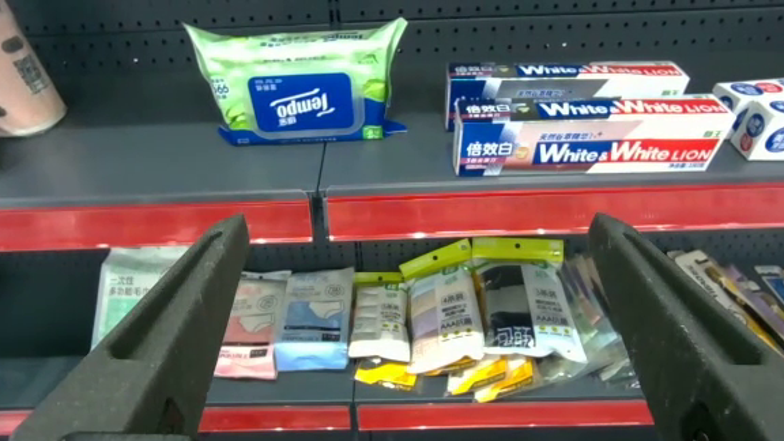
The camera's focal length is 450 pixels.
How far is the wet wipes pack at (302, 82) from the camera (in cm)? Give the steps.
Actual size ≈ 16.4 cm
Edge pixels: (210, 85), (390, 80)
Apparent size = √((390 − 210)² + (85 − 80)²) = 180 px
Depth = focal length × actual size ÷ apparent size = 450 × 16.4 ÷ 180 = 41.0 cm
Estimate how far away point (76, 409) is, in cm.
6.9
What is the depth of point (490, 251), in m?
0.774
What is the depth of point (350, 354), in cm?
71.0
